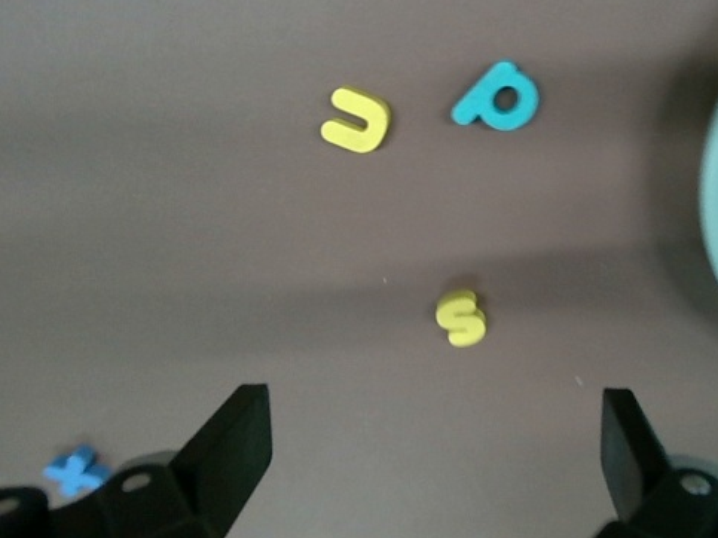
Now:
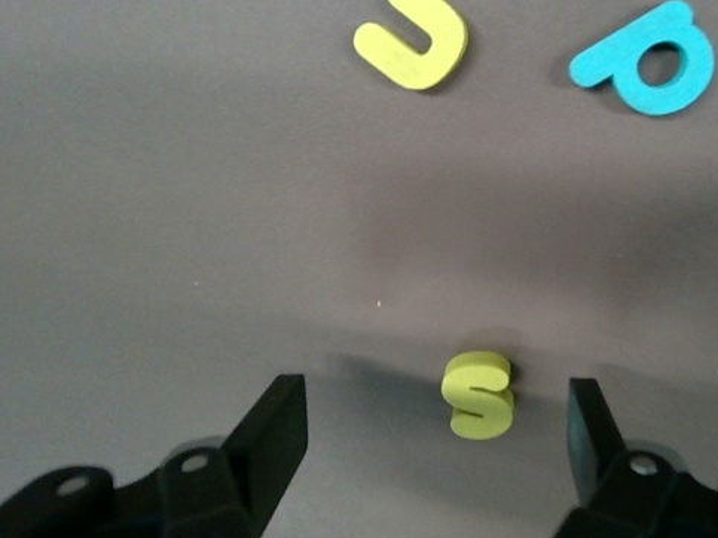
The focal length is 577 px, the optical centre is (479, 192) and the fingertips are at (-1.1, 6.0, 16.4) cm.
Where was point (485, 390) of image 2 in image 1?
[463, 313]
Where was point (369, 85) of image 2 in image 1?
[337, 155]
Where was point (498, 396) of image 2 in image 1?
[473, 315]
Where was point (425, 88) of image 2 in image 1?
[372, 149]
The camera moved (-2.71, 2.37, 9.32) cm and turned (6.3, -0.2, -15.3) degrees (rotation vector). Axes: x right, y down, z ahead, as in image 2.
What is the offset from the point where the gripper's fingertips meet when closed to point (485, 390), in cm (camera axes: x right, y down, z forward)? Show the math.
In image 1: (463, 313)
Lens distortion: small
Corrected for the turn = (463, 313) rotated by (-6.3, 0.2, 15.3) degrees = (424, 372)
Disparity in x = 424 − 485 = -61 px
Pixels from centre = 424 − 479 = -55 px
Depth = (focal length × move right − pixels from centre × move ahead) ÷ disparity = (577 × (-2.71) − (-55) × 9.32) ÷ (-61) = (-1563.67 − (-512.6)) ÷ (-61) = -1051.07 ÷ (-61) = 17.2 cm
Right of the camera = (x − centre x) × depth ÷ focal length = (485 − 479) × 17.2 ÷ 577 = 0.2 cm
Down from the camera = (y − centre y) × depth ÷ focal length = (390 − 192) × 17.2 ÷ 577 = 5.9 cm
Offset = (right, down, depth) − fingertips = (0.2, 5.9, 17.2) − (-1.1, 6.0, 16.4) = (1.3, -0.1, 0.8) cm
Would closing now pinch that exact spot? maybe
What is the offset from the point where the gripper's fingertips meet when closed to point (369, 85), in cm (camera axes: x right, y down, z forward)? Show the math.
In image 1: (337, 155)
Lens distortion: small
Corrected for the turn = (337, 155) rotated by (-6.3, 0.2, 15.3) degrees = (346, 182)
Disparity in y = 182 − 85 = 97 px
Pixels from centre = 182 − 192 = -10 px
Depth = (focal length × move down − pixels from centre × move ahead) ÷ disparity = (577 × 2.37 − (-10) × 9.32) ÷ 97 = (1367.49 − (-93.2)) ÷ 97 = 1460.69 ÷ 97 = 15.1 cm
Right of the camera = (x − centre x) × depth ÷ focal length = (369 − 479) × 15.1 ÷ 577 = -2.9 cm
Down from the camera = (y − centre y) × depth ÷ focal length = (85 − 192) × 15.1 ÷ 577 = -2.8 cm
Offset = (right, down, depth) − fingertips = (-2.9, -2.8, 15.1) − (-1.1, 6.0, 16.4) = (-1.8, -8.8, -1.3) cm
Would closing now pinch that exact spot? no
